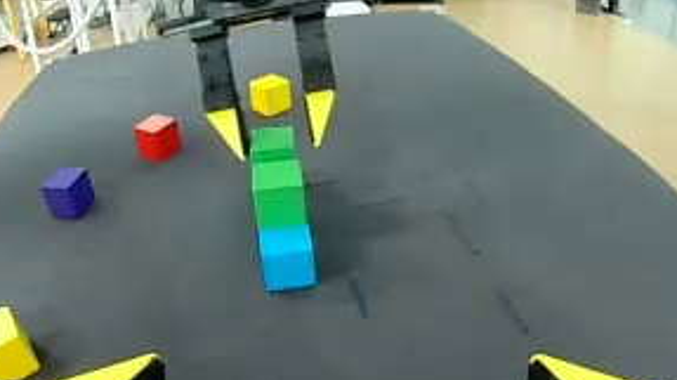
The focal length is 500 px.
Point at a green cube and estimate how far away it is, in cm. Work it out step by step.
Location: (279, 187)
Edges: (275, 160), (282, 228)
Size in pixels = √((282 − 275)² + (228 − 160)²) = 68 px
Physical size ≈ 4.1 cm
Distance from the camera = focal length × physical size ÷ size in pixels = 500 × 4.1 ÷ 68 = 30.1 cm
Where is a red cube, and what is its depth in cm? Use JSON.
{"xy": [156, 135], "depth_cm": 41.0}
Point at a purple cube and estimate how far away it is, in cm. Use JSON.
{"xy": [69, 187], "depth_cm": 33.7}
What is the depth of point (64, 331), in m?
0.259
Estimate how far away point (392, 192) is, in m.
0.381
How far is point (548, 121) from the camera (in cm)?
48.3
